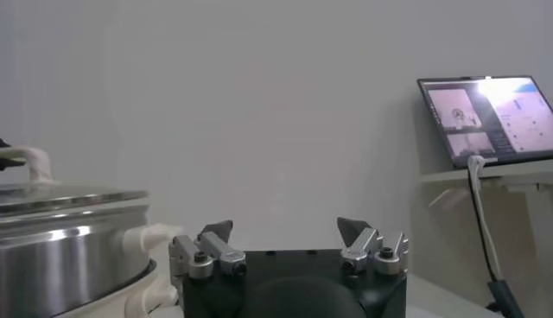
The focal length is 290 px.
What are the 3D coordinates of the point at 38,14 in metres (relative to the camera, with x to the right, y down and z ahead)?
(-0.520, -0.324, 0.611)

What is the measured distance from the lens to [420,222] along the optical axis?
2.209 ft

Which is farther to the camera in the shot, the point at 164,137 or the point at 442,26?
the point at 442,26

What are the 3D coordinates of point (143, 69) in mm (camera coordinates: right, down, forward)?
(-303, -211, 633)

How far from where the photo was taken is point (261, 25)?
0.665 m

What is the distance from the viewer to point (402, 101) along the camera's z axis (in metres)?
0.696

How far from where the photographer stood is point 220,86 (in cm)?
65.3

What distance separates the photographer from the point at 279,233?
0.639m

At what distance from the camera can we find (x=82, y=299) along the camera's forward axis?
227 millimetres

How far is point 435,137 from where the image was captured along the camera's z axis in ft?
2.287

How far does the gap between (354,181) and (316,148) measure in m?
0.119

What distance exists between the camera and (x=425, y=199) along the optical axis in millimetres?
675

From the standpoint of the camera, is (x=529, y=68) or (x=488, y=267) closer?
(x=488, y=267)

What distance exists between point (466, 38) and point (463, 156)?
0.353 meters

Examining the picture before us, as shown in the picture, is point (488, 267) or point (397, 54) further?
point (397, 54)

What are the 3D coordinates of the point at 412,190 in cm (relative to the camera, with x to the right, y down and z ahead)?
(32.1, 6.3, 67.9)

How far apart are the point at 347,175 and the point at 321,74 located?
0.810ft

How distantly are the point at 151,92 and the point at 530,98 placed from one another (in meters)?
0.903

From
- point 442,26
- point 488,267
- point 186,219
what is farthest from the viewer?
point 442,26

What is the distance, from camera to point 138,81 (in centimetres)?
62.9

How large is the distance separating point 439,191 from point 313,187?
0.921 ft

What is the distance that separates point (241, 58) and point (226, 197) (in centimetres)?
32.2

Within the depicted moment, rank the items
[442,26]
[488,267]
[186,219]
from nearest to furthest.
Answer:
[488,267] → [186,219] → [442,26]
